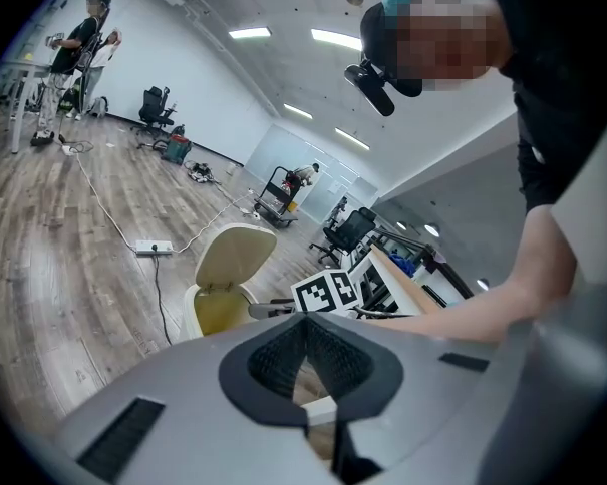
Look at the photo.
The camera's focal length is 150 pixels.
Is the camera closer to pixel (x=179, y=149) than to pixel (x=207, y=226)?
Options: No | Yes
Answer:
No
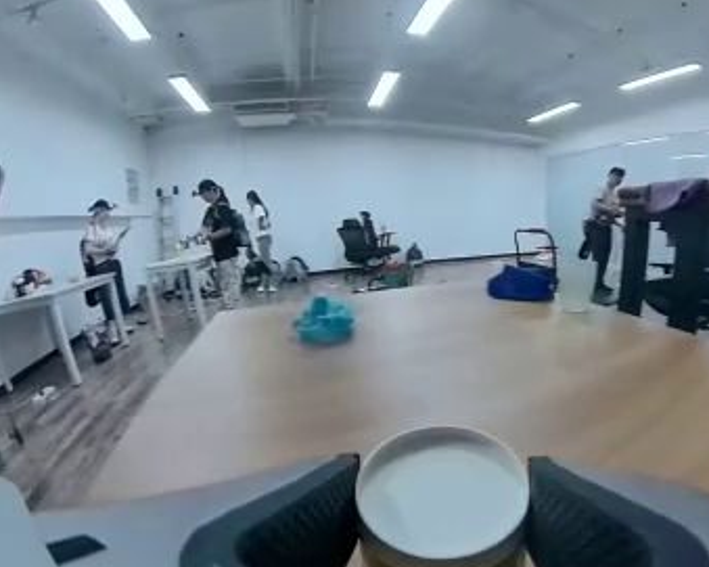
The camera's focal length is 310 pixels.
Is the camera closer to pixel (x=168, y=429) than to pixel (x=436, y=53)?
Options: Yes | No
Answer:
Yes
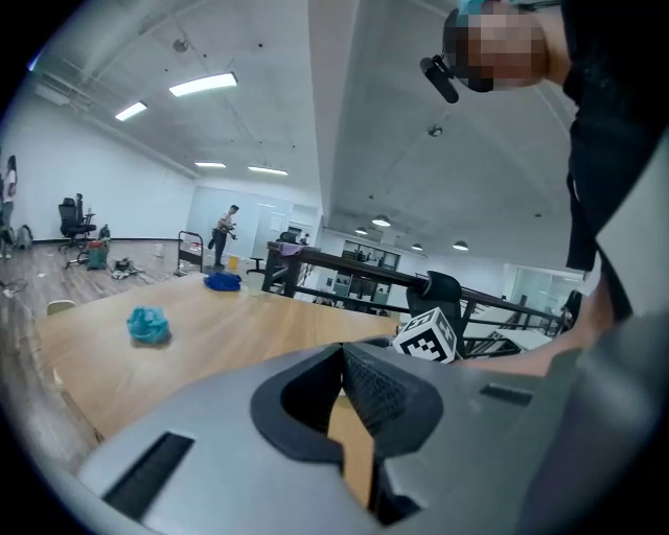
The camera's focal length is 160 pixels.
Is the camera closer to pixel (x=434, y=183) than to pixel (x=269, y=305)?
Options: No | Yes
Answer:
No
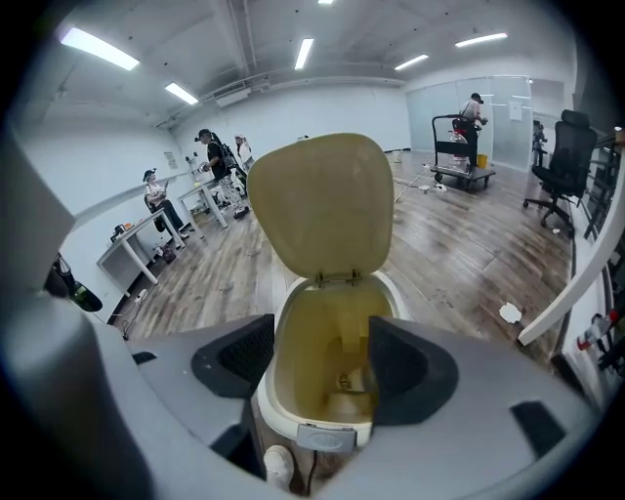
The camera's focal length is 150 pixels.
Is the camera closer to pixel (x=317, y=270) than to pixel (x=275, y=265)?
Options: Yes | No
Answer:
Yes
